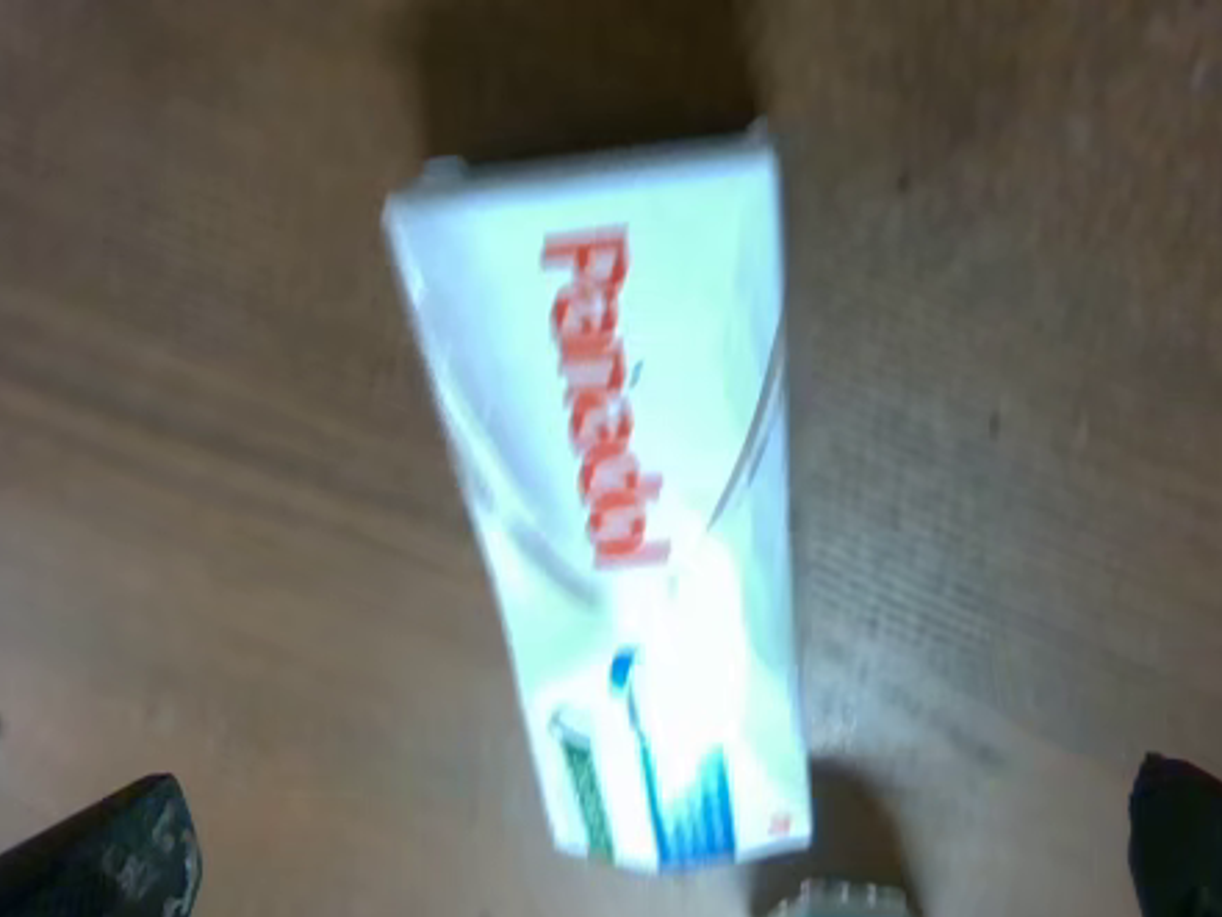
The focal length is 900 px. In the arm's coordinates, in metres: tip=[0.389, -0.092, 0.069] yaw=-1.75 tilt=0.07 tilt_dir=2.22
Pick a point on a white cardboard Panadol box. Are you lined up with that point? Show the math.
White cardboard Panadol box: pixel (588, 264)
Spot straight below the gripper: (643, 582)
Offset right in the image ≈ -0.008 m
Offset up in the image ≈ 0.047 m
Image right, in the arm's axes = (cos(yaw), sin(yaw)) = (cos(-1.75), sin(-1.75)) = (-0.178, -0.984)
Image up, in the arm's axes = (-sin(yaw), cos(yaw)) = (0.984, -0.178)
Move = offset right * image right + offset up * image up = -0.008 * (-0.178, -0.984) + 0.047 * (0.984, -0.178) = (0.048, 0.000) m
New position = tip + move = (0.389, -0.092) + (0.048, 0.000) = (0.437, -0.092) m
Distance to move = sqrt(0.048^2 + 0.000^2) = 0.048 m
Lined up (within 0.02 m)? 0.048 >= 0.02, so no
